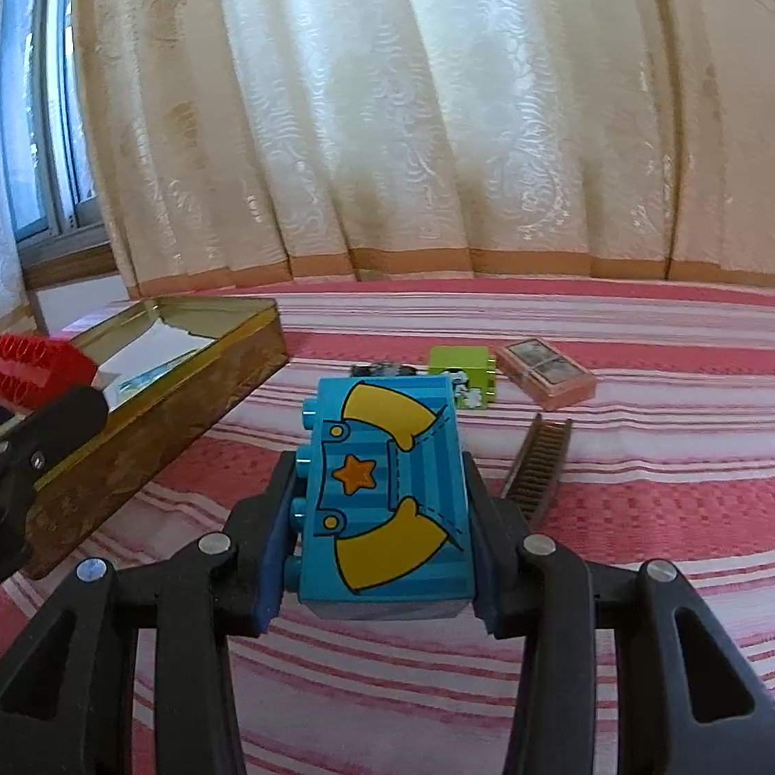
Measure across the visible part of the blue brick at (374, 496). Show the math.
True span ≈ 3.7 cm
Opposite edges: (306, 496), (467, 496)
Span in the image = 467 − 306 = 161 px
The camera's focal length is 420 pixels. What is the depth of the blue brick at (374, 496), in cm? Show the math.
Depth = focal length × true span ÷ span in the image = 420 × 3.7 ÷ 161 = 9.7 cm
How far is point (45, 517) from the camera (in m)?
0.161
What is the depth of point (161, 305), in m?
0.428
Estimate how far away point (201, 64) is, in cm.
43.3
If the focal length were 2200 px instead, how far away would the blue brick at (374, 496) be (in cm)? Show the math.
Depth = focal length × true span ÷ span in the image = 2200 × 3.7 ÷ 161 = 50.6 cm
